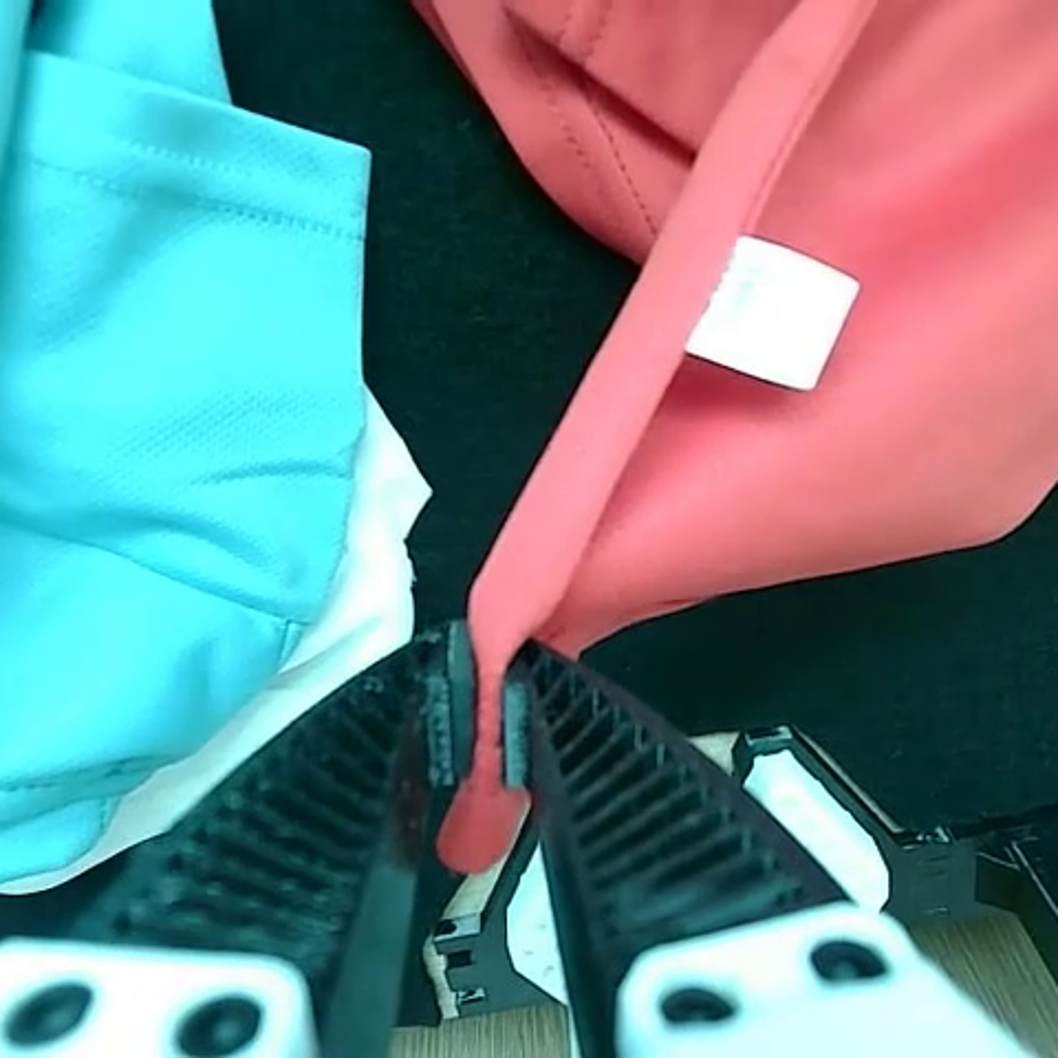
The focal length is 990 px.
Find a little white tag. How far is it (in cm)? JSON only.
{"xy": [770, 309], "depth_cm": 14.5}
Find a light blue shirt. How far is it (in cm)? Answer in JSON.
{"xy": [91, 397], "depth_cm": 16.8}
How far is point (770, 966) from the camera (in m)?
0.077
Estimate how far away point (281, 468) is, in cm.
18.9
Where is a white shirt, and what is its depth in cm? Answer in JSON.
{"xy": [389, 521], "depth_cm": 21.6}
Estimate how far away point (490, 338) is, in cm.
21.1
